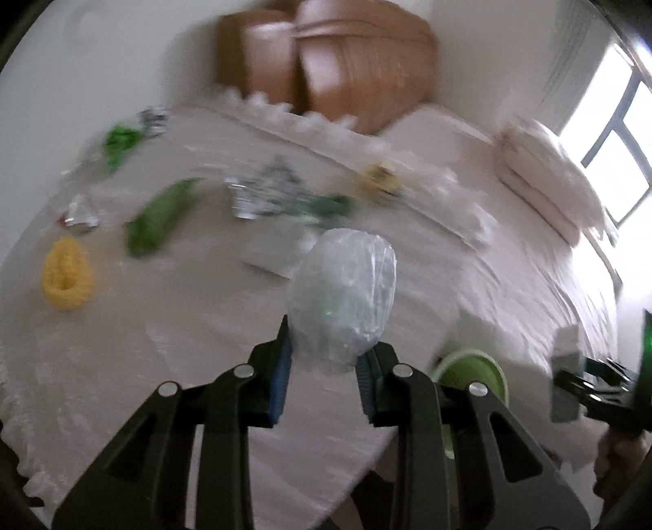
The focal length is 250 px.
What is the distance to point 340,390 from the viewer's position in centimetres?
17.9

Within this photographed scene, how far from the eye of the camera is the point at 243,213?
255 mm

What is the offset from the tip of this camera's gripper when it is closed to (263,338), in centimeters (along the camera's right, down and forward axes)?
(-4.7, 2.4, 6.3)

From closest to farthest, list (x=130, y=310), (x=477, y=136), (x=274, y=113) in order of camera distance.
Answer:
(x=130, y=310) < (x=274, y=113) < (x=477, y=136)

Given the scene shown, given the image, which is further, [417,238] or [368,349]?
[417,238]

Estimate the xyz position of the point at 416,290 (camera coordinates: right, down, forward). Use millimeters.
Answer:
(91, 24, 229)

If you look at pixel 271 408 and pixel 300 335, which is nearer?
pixel 271 408

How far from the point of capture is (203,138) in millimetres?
326

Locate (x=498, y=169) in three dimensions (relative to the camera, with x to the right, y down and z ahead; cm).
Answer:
(89.7, -48.8, 97.0)

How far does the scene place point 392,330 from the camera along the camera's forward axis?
0.208 m

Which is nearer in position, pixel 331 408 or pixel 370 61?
pixel 331 408

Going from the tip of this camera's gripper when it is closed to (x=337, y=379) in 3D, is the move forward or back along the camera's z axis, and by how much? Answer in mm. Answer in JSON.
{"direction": "forward", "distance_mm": 53}

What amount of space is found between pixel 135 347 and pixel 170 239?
0.117 m

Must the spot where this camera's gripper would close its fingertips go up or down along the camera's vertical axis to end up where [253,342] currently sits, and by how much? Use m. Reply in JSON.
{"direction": "down", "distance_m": 0.027}

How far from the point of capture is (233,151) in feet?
1.020

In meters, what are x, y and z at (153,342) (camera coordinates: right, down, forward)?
(-0.148, 0.067, 0.178)

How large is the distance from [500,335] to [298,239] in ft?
2.157

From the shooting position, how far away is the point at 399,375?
73 mm

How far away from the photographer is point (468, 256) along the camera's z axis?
0.847 ft

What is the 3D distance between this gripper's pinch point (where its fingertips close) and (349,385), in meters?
0.081

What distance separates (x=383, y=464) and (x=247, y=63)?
1295 millimetres

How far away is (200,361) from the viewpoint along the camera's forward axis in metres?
0.177

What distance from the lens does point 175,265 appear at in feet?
0.710

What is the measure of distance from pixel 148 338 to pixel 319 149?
1.005 ft

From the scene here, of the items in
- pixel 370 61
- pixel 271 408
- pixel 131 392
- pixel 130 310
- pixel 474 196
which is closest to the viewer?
pixel 271 408

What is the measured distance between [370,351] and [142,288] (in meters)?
0.223

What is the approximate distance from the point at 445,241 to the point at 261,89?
442 mm
